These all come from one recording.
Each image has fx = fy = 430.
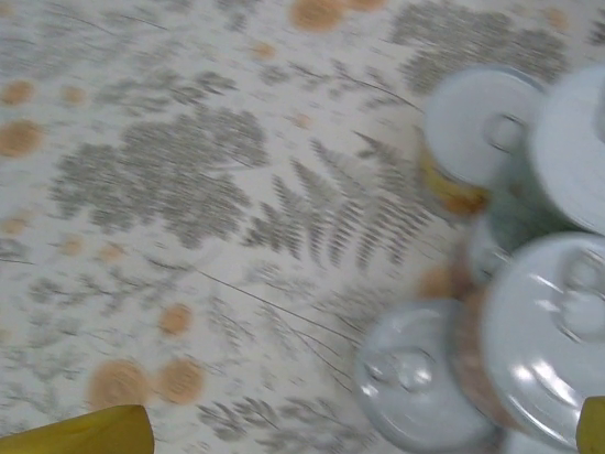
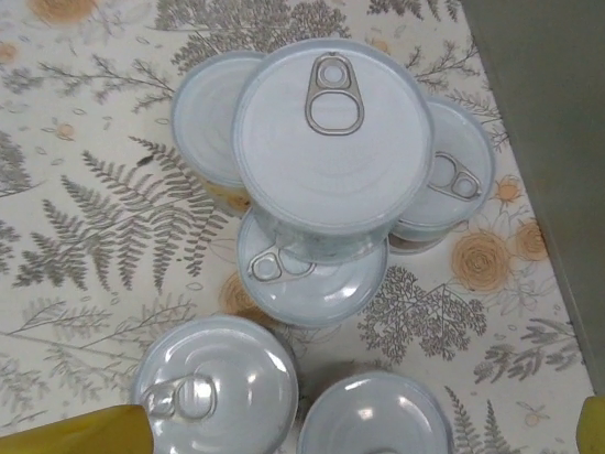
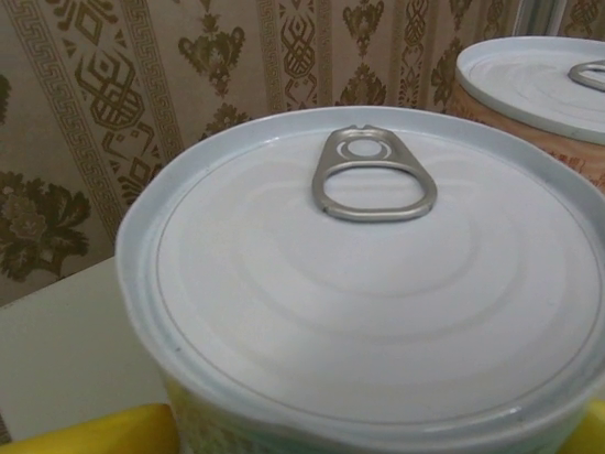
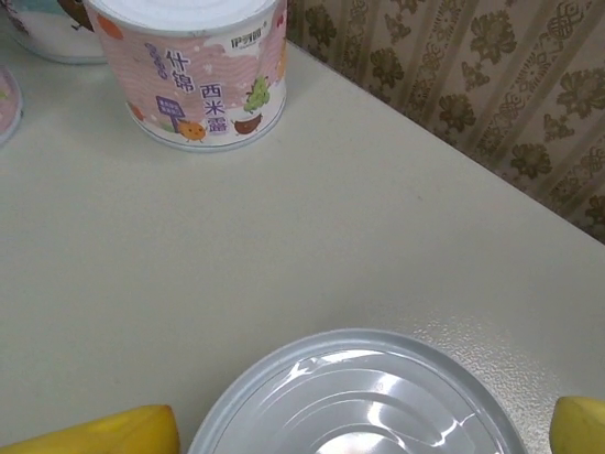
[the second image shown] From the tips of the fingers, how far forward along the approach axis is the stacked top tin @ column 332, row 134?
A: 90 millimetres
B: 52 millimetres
A: 90 millimetres
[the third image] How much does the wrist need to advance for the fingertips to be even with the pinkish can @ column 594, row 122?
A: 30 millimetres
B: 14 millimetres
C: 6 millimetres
A: 30 millimetres
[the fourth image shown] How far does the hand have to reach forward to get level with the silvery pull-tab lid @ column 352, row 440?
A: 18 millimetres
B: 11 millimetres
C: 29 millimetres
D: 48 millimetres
C: 29 millimetres
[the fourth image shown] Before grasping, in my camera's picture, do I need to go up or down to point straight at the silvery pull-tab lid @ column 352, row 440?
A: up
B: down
B: down
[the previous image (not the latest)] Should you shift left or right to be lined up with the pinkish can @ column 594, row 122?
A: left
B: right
B: right
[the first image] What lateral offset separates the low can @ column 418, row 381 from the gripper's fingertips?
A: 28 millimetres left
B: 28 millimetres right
B: 28 millimetres right
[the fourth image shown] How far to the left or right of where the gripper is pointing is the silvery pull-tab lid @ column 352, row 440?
3 millimetres left
